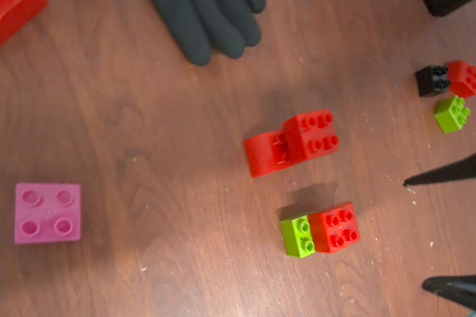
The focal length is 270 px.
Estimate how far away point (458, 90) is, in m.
0.391
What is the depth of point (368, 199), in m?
0.300
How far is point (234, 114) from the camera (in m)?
0.238
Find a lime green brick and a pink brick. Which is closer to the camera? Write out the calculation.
Lime green brick: at (452, 113), depth ~ 35.6 cm
Pink brick: at (47, 216), depth ~ 15.8 cm
Comparison: 15.8 < 35.6
Closer: pink brick
